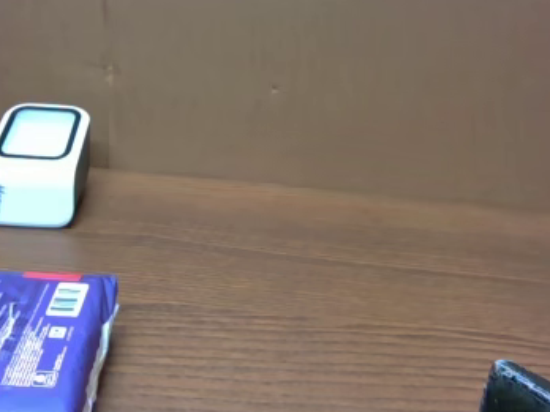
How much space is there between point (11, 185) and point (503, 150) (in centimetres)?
55.2

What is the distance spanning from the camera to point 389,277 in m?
0.483

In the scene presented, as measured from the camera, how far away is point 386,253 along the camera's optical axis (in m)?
0.522

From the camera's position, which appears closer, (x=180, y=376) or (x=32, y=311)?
(x=32, y=311)

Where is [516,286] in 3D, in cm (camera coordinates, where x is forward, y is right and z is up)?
(49.8, 22.3, -7.5)

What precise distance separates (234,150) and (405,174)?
21.3cm

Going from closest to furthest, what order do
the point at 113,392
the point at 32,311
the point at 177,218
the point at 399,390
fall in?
the point at 32,311
the point at 113,392
the point at 399,390
the point at 177,218

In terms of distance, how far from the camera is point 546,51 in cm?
59.1

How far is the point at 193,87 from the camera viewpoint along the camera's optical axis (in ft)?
1.951

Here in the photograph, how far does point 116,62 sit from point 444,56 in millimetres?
374

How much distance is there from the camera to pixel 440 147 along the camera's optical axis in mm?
637

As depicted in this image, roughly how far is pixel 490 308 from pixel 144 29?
1.483ft

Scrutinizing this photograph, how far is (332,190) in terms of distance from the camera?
25.67 inches

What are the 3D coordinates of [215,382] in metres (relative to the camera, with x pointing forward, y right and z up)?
(0.338, -0.040, -0.117)

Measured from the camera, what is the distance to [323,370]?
363mm

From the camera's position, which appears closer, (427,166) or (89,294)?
(89,294)

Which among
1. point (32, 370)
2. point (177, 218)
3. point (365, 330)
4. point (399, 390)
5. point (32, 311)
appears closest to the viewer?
point (32, 370)

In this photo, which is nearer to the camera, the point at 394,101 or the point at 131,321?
the point at 131,321

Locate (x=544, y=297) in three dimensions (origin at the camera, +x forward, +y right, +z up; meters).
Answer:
(0.487, 0.243, -0.083)

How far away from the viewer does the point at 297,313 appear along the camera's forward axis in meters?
0.417

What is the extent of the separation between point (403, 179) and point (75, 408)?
0.503m

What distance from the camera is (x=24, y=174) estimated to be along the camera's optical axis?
0.459m

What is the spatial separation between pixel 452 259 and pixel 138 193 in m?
0.344
